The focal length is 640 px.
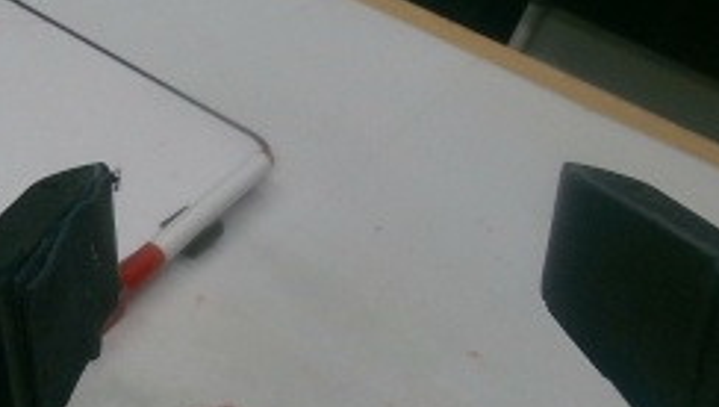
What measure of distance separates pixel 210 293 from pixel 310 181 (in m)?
0.09

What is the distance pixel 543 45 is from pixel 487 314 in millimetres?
1522

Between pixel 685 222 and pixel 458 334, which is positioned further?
pixel 458 334

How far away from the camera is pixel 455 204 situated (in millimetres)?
315

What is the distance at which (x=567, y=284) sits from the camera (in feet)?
0.32

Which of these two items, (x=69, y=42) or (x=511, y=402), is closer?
(x=511, y=402)

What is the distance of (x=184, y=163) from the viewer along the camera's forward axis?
0.879 feet

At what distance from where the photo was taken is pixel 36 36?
31.0cm

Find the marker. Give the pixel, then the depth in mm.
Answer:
(195, 222), 238 mm

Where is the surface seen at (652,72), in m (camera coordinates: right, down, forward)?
(0.669, -0.304, 1.556)

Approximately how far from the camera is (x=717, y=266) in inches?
2.95

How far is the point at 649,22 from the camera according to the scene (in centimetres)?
153.2

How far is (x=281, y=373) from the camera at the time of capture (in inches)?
8.20

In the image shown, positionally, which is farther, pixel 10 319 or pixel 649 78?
pixel 649 78

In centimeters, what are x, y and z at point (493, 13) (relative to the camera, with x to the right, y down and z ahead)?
(34.7, -50.2, 172.7)

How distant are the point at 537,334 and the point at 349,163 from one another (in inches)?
4.51

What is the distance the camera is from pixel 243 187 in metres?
0.27
